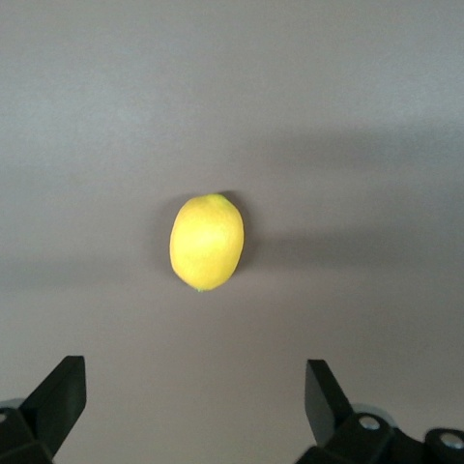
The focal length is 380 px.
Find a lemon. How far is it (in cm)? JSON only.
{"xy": [207, 239], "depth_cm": 29.7}
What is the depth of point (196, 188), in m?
0.345
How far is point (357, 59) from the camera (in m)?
0.314
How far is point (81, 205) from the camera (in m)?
0.352
